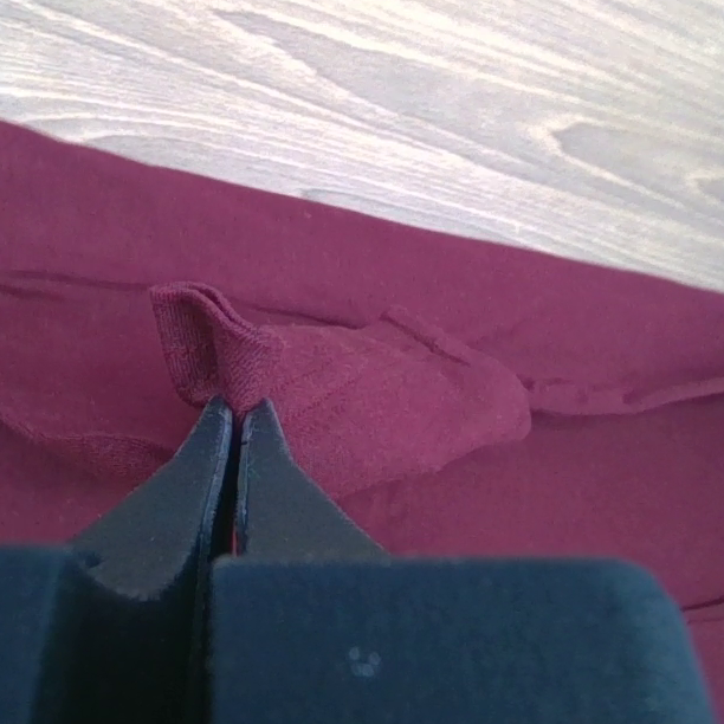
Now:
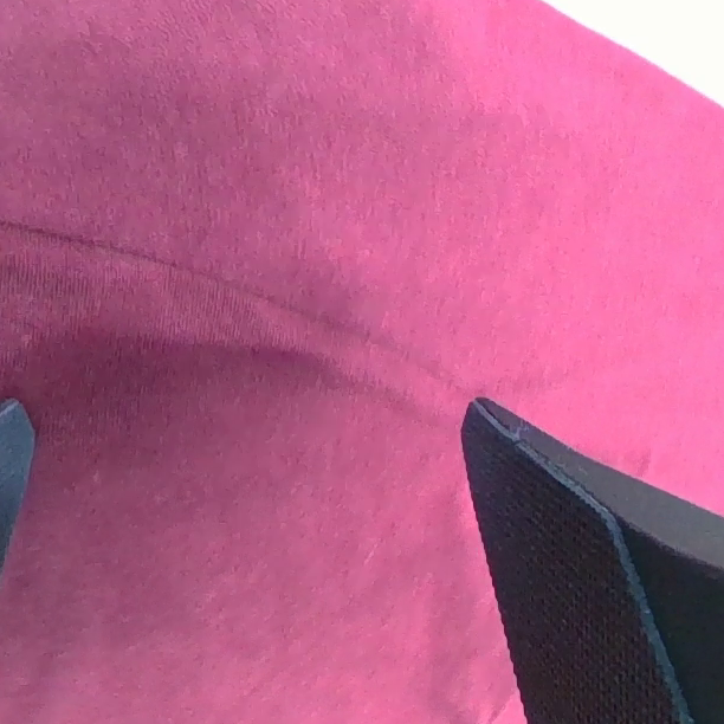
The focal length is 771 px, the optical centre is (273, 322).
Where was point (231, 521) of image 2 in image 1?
hidden
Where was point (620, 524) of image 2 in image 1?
on the gripper
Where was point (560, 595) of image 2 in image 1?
on the gripper
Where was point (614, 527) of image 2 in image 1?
on the gripper
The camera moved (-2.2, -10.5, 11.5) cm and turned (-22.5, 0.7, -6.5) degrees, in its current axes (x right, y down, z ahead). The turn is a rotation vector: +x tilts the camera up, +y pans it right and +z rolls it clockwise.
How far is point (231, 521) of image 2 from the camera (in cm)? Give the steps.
Same point in image 1: hidden, so can't triangulate
Depth by eye ≈ 17.4 cm
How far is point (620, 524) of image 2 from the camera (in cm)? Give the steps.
Same point in image 1: it moves with the camera, so can't triangulate
Depth by eye ≈ 8.5 cm
